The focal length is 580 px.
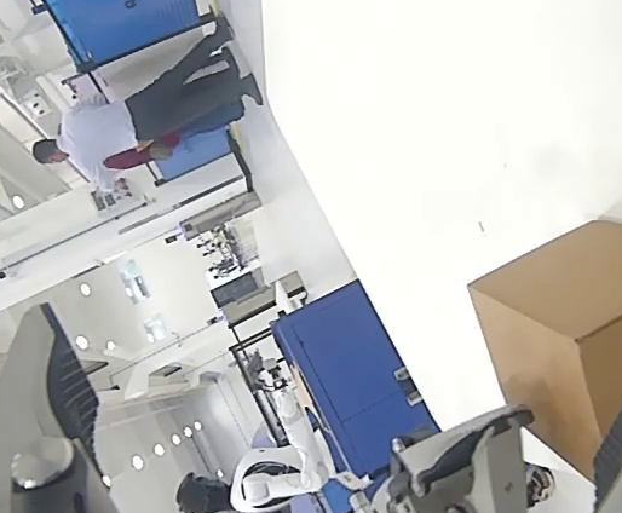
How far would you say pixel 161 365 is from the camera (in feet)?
20.427

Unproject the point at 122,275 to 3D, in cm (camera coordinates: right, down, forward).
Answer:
(-197.9, 22.0, 641.5)

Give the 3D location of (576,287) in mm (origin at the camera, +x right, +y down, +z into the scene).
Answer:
(112, 13, 235)

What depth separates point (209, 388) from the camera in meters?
6.318

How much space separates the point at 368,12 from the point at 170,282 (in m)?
6.079

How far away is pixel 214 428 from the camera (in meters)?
6.262

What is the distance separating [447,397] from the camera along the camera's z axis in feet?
2.301

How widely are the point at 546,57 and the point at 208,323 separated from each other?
6.039m

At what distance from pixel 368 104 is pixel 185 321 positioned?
5.948 m

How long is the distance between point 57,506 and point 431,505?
239 millimetres

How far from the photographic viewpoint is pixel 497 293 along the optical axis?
26.0 centimetres

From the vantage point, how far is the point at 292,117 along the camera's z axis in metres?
0.820

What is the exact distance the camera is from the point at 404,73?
433 millimetres

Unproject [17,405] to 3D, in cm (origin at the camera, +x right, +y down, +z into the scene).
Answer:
(-4.8, 2.5, 9.6)

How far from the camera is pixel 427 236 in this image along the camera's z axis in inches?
20.89

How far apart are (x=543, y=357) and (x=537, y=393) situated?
0.027 m

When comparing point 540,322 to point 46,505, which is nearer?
point 46,505

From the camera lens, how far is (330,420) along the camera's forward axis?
1.448 metres

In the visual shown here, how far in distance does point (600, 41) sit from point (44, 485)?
0.260 m
